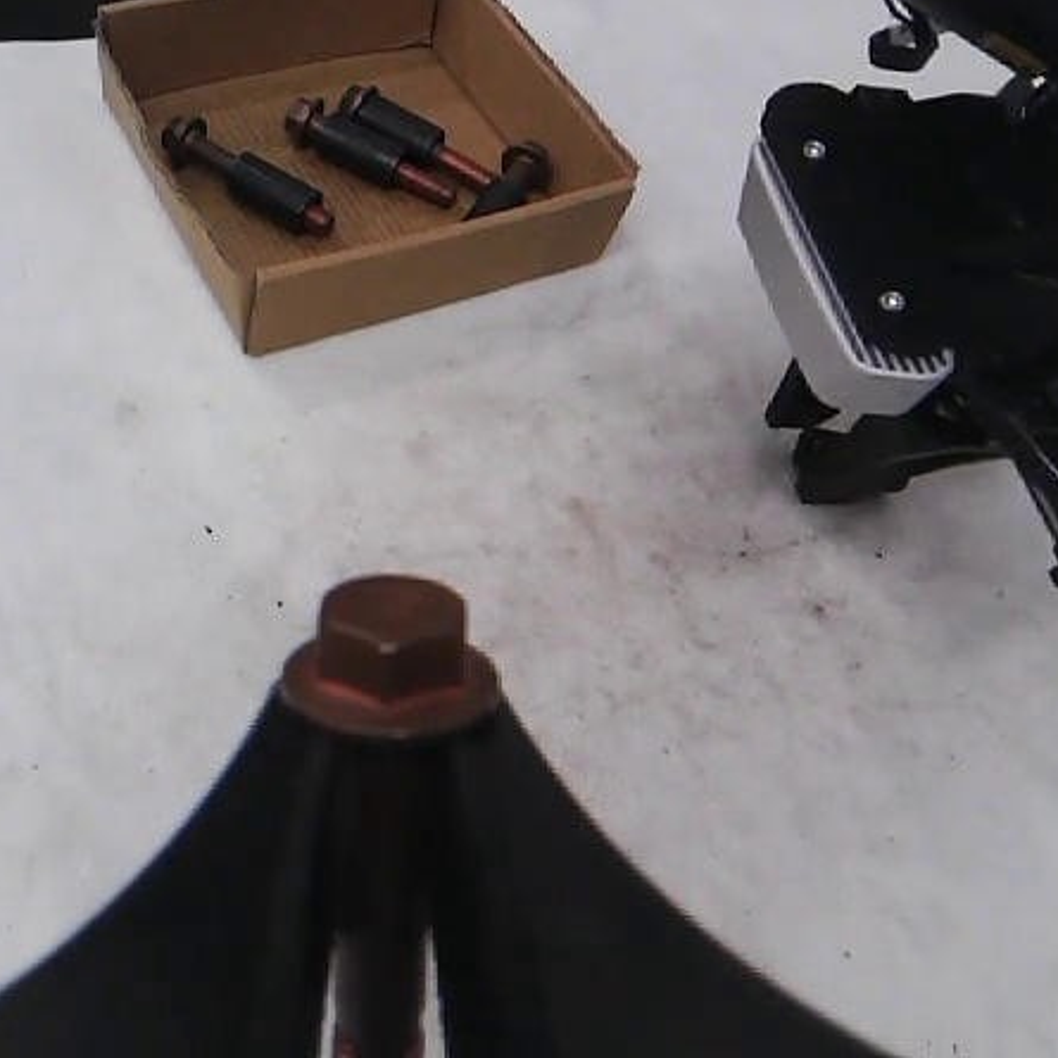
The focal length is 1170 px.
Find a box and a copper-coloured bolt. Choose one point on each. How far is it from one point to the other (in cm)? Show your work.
Box: pixel (433, 265), depth ≈ 40.8 cm
Copper-coloured bolt: pixel (388, 659), depth ≈ 10.2 cm
Offset in the image plane ≈ 8.2 cm
Depth offset = 40.8 − 10.2 = 30.6 cm
Total distance = √(offset in the image plane² + depth offset²) = √(8.2² + 30.6²) = 31.7 cm
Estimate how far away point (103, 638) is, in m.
0.33
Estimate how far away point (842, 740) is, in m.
0.34
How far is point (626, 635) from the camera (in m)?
0.36
